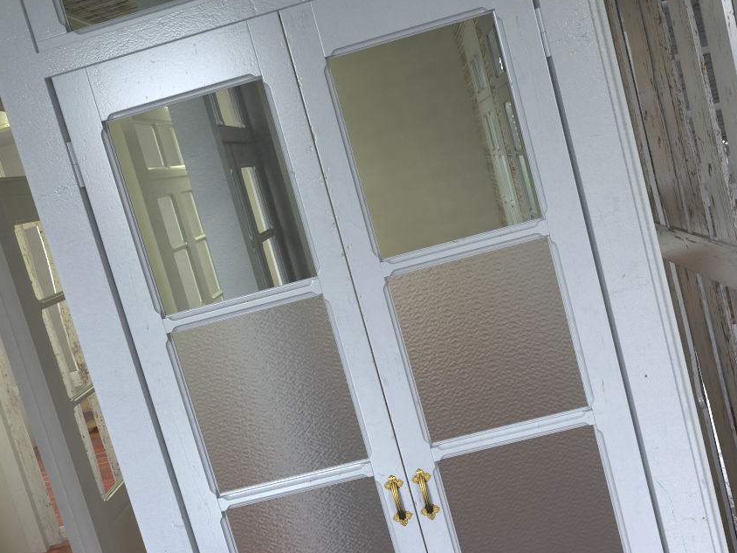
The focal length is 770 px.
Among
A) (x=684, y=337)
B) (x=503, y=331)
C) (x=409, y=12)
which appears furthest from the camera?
(x=684, y=337)

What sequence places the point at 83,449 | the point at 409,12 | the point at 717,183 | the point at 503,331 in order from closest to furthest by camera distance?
the point at 409,12, the point at 503,331, the point at 717,183, the point at 83,449

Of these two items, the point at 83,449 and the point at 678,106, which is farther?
the point at 83,449

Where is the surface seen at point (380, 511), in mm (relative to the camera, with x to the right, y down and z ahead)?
(27, 536, 1780)

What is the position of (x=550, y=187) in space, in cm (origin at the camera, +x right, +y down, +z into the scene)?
(38, -19, 162)

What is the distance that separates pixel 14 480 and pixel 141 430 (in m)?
3.67

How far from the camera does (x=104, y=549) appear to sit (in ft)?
10.3

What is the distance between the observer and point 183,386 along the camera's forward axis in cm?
175

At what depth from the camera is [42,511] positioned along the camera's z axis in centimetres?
494

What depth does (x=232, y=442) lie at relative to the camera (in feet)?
5.82

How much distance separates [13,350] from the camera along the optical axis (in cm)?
301

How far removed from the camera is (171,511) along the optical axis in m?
1.78

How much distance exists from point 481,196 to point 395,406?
500 mm

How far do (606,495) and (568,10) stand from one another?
3.45 feet

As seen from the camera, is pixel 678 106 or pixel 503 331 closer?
pixel 503 331

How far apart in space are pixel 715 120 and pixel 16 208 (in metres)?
2.66

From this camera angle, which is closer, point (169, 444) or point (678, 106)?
point (169, 444)

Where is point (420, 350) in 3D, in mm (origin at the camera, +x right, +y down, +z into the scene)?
(115, 164, 1714)

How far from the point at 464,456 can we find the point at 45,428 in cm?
199

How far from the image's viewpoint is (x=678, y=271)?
2.43 meters

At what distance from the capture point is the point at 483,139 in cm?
163

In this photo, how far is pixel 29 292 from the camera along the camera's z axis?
10.0ft

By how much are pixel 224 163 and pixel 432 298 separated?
539 mm
